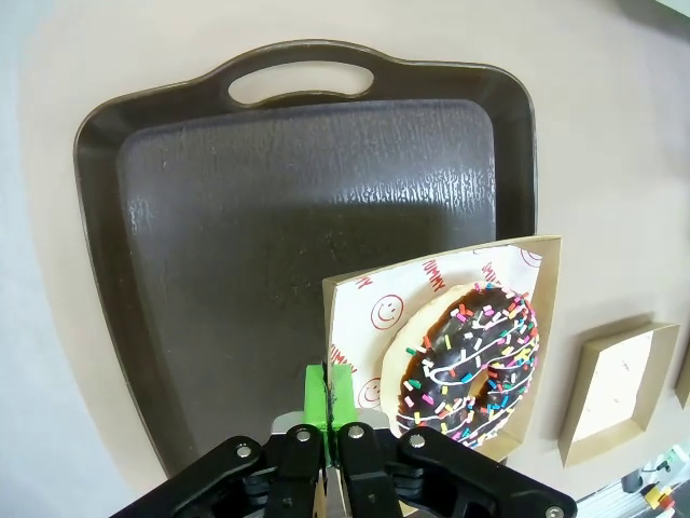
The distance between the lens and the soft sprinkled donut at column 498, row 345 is 15.8 centimeters.
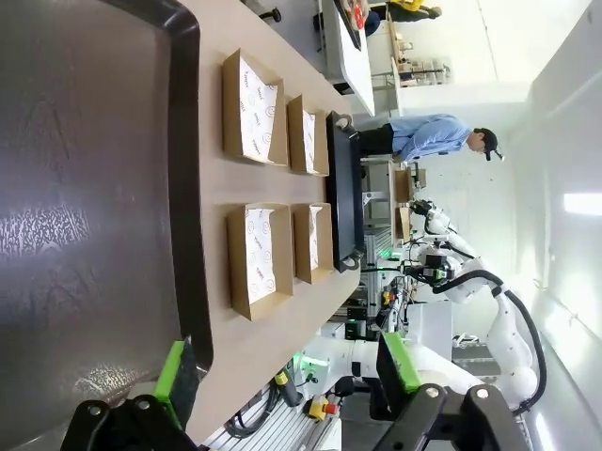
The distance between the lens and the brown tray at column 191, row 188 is 32.6 centimeters.
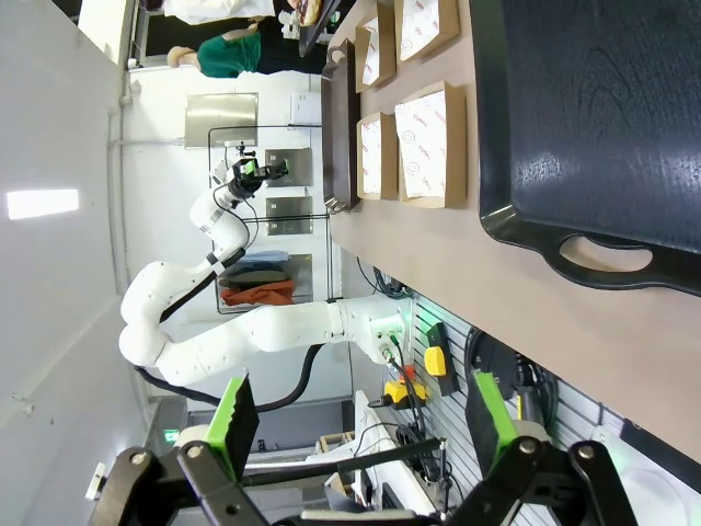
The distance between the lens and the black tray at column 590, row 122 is 24.0 centimeters.
